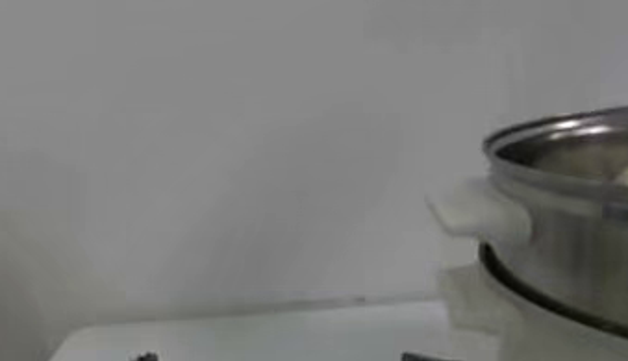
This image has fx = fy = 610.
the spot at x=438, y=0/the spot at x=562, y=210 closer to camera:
the spot at x=562, y=210
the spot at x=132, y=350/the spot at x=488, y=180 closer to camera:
the spot at x=488, y=180
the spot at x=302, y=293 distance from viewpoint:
0.708m
